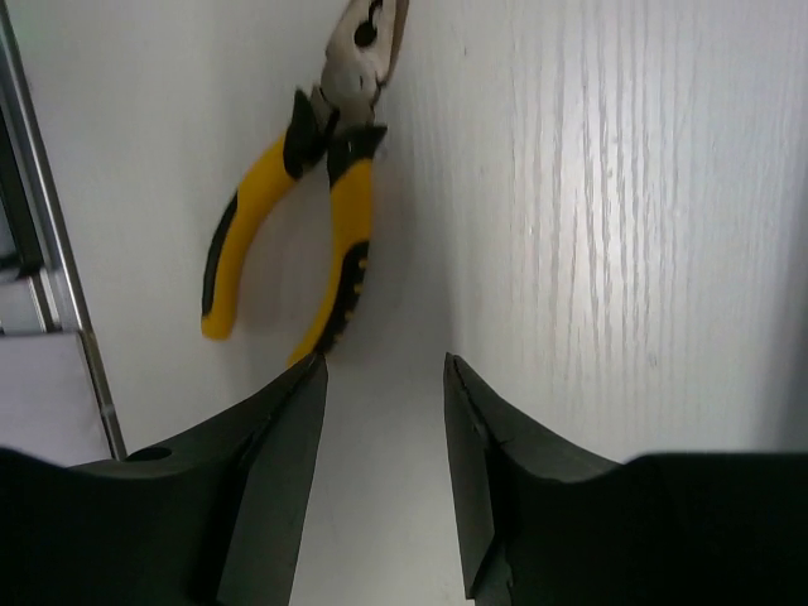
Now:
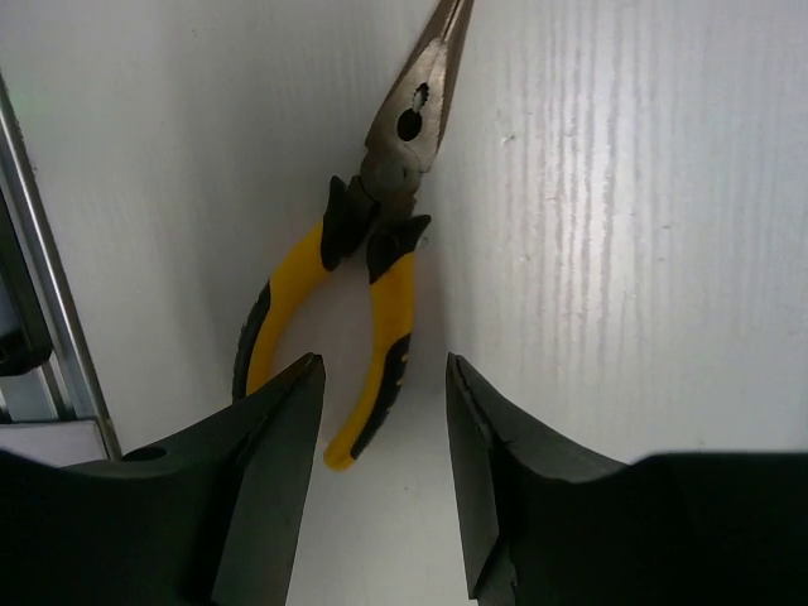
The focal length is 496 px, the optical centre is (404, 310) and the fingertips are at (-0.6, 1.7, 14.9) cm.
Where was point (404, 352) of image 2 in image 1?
[362, 258]
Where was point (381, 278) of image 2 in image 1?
[339, 181]
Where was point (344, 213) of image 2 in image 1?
[305, 121]
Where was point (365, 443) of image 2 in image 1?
[327, 349]
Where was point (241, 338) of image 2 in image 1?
[212, 246]
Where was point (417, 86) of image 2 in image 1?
[372, 1]
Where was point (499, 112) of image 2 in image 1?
[453, 26]
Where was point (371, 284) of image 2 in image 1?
[331, 189]
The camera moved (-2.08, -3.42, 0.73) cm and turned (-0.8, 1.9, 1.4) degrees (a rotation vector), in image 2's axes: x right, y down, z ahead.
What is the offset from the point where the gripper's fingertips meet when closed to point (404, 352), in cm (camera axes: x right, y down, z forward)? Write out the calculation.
Same point in image 1: (362, 258)
Lens distortion: small
Corrected for the turn = (362, 258) rotated by (0.8, -1.9, -1.4) degrees = (344, 252)
Parallax in y = 252 - 352 = -100 px
Pixels from centre = 252 - 310 = -58 px
Depth = (focal length · move down - pixels from centre · move ahead) / parallax = (496 · (-3.42) - (-58) · 0.73) / (-100) = (-1696.32 - (-42.34)) / (-100) = -1653.98 / (-100) = 16.5 cm
Right of the camera = (x - centre x) · depth / focal length = (404 - 404) · 16.5 / 496 = 0.0 cm
Down from the camera = (y - centre y) · depth / focal length = (352 - 310) · 16.5 / 496 = 1.4 cm
From the fingertips = (right, down, depth) - fingertips = (0.0, 1.4, 16.5) - (-0.6, 1.7, 14.9) = (0.6, -0.3, 1.6) cm
Between the fingers? maybe
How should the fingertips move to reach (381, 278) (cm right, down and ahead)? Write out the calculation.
Same point in image 1: (339, 181)
Lens distortion: small
Corrected for the turn = (339, 181) rotated by (0.8, -1.9, -1.4) degrees = (319, 175)
Parallax in y = 175 - 278 = -103 px
Pixels from centre = 175 - 310 = -135 px
Depth = (focal length · move down - pixels from centre · move ahead) / parallax = (496 · (-3.42) - (-135) · 0.73) / (-103) = (-1696.32 - (-98.55)) / (-103) = -1597.77 / (-103) = 15.5 cm
Right of the camera = (x - centre x) · depth / focal length = (381 - 404) · 15.5 / 496 = -0.7 cm
Down from the camera = (y - centre y) · depth / focal length = (278 - 310) · 15.5 / 496 = -1.0 cm
From the fingertips = (right, down, depth) - fingertips = (-0.7, -1.0, 15.5) - (-0.6, 1.7, 14.9) = (-0.1, -2.7, 0.6) cm
Between the fingers? no
